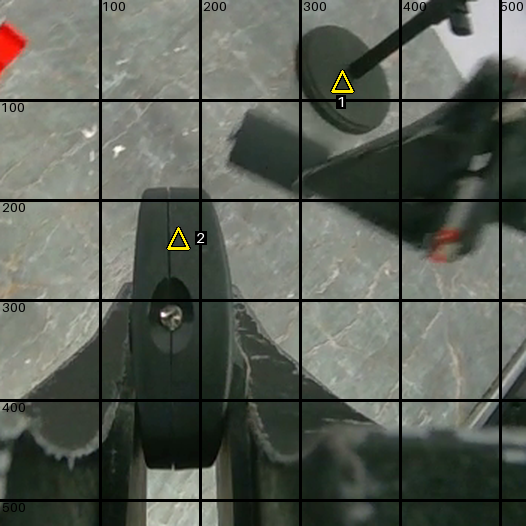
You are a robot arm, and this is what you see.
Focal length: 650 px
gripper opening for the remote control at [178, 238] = 0.014 meters
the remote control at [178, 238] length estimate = 0.039 meters
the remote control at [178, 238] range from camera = 0.088 meters
